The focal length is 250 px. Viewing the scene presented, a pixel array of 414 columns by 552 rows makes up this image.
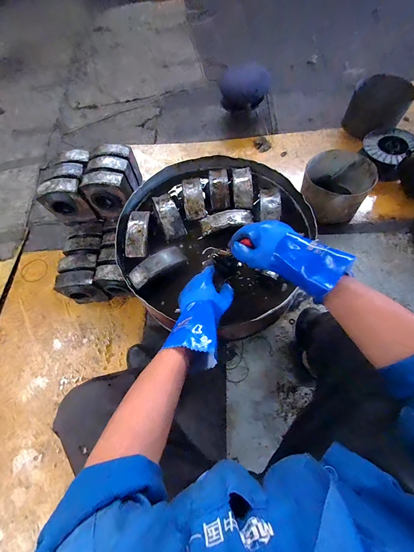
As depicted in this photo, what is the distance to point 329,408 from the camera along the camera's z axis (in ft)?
1.59

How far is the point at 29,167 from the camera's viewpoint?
4.958ft

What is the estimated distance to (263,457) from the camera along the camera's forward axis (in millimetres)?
798

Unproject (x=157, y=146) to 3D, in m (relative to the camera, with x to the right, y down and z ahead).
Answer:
(-0.293, -0.775, 1.478)

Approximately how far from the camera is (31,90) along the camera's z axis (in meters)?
1.91

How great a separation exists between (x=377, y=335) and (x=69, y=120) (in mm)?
2133

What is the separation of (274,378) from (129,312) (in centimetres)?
64.6

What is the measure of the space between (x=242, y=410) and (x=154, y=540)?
712 mm

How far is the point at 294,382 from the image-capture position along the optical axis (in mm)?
882

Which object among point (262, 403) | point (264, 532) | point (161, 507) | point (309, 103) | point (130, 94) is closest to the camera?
point (264, 532)

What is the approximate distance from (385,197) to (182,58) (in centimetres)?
190.2

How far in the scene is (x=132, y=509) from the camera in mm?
238

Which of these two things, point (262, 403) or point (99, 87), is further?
point (99, 87)

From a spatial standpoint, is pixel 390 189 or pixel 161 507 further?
pixel 390 189

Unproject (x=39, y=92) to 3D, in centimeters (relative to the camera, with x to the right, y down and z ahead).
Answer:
(-127.5, -139.2, 187.9)

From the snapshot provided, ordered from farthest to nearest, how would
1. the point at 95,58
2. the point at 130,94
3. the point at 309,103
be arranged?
the point at 95,58 → the point at 130,94 → the point at 309,103

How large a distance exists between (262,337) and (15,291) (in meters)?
1.13

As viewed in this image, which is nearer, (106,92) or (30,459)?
(30,459)

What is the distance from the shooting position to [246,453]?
2.626ft

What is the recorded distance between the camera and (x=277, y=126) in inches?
64.13

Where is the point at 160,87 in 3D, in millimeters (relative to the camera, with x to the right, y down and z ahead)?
(-323, -1303, 1709)

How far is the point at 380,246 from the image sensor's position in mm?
1117

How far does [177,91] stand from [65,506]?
6.970ft
